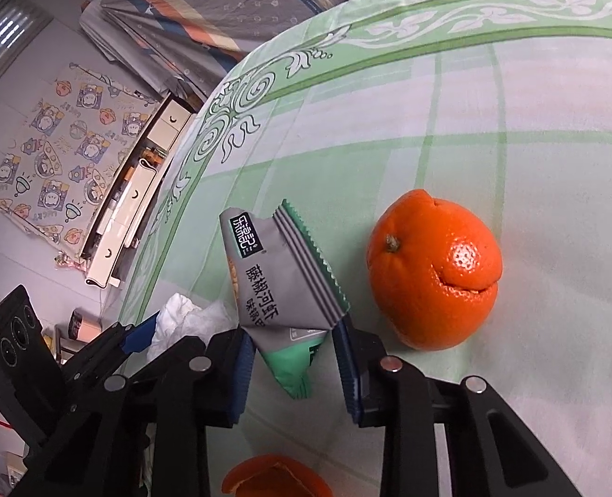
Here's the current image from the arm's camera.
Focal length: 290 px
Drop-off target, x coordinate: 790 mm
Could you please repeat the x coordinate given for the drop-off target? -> The x coordinate given for the drop-off target is 790 mm.
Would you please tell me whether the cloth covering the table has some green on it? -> Yes, it does.
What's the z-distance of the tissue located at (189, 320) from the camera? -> About 16.6 cm.
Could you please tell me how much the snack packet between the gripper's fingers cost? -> I'm sorry, but the photo doesn't show what the packet cost, so I can't tell.
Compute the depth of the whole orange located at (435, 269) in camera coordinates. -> About 8.9 cm.
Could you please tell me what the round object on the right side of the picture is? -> It is an orange fruit with a split in its peel.
